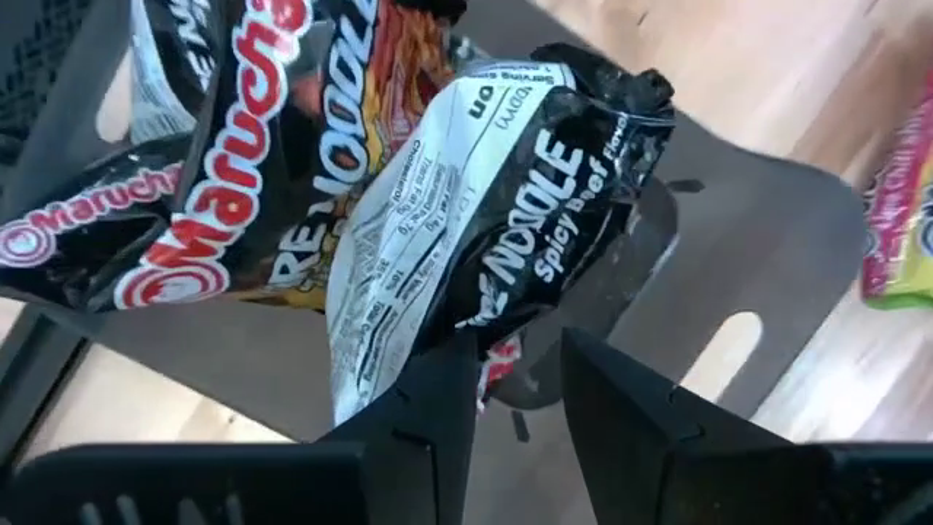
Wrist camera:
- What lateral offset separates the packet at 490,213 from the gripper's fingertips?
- My estimate is 0.6 centimeters left.
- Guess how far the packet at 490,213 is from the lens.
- Approximately 9.8 centimeters.
